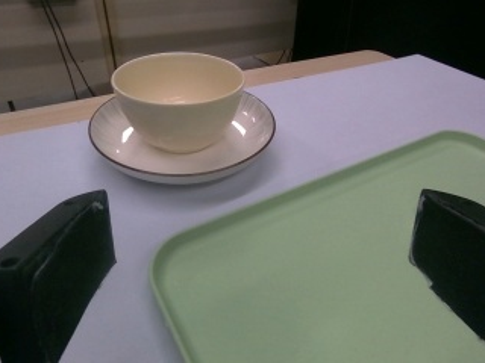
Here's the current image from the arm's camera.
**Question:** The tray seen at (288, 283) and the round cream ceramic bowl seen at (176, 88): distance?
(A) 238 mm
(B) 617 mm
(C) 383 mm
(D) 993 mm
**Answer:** A

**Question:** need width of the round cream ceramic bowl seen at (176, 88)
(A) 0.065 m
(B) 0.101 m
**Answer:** B

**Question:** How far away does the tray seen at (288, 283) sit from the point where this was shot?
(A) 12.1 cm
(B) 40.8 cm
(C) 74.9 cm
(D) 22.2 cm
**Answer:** D

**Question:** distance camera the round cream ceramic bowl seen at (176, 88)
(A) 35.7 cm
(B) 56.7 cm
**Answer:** A

